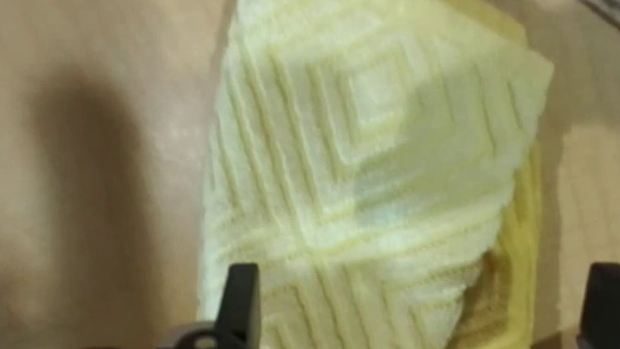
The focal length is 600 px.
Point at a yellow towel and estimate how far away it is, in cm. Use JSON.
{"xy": [384, 84], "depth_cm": 18.8}
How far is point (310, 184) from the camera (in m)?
0.20
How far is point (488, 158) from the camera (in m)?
0.19
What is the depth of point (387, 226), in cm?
19.4
